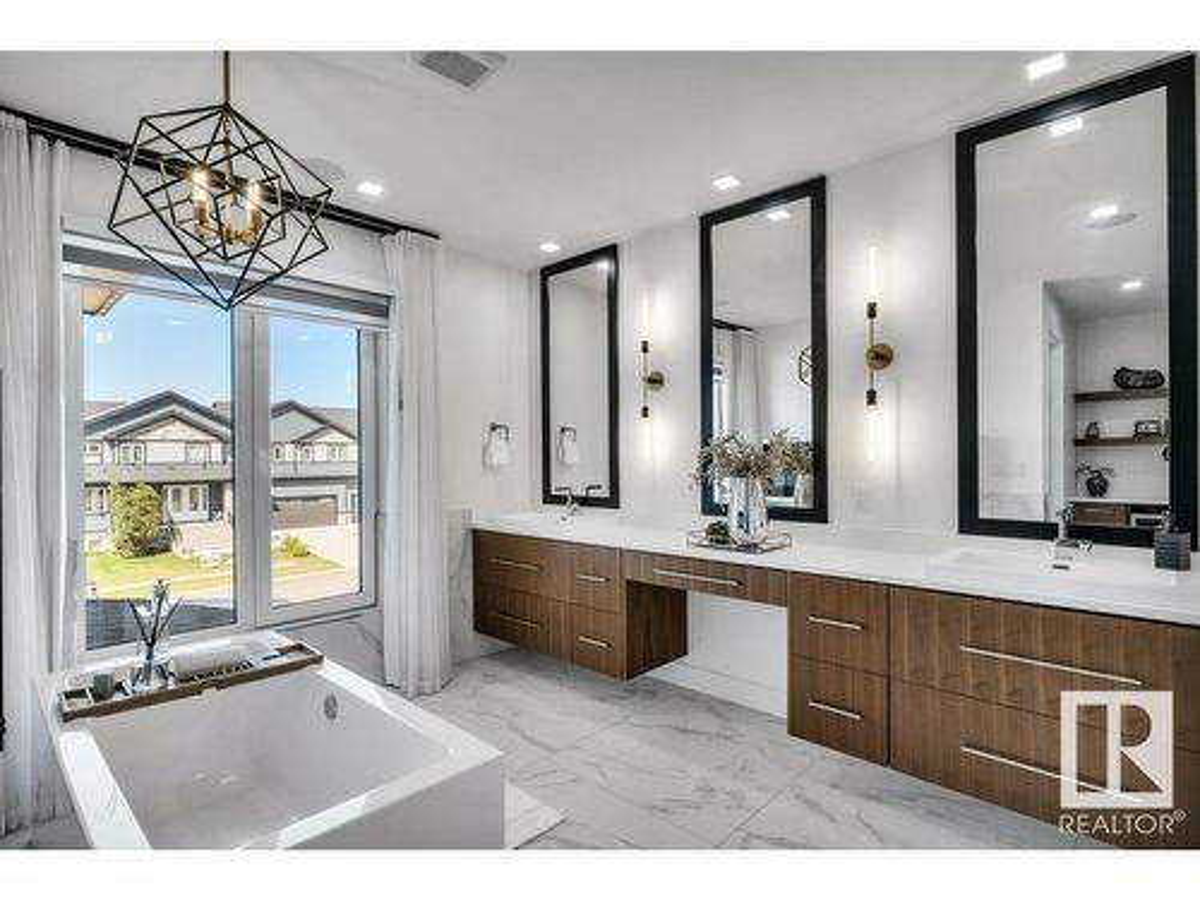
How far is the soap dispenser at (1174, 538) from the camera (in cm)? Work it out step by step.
Opposite edges: (1169, 509), (1169, 570)
Real size ~ 20.3 cm
Apparent size = 570 - 509 = 61 px
Focal length ~ 620 px
Distance = focal length * real size / apparent size = 620 * 20.3 / 61 = 206.3 cm
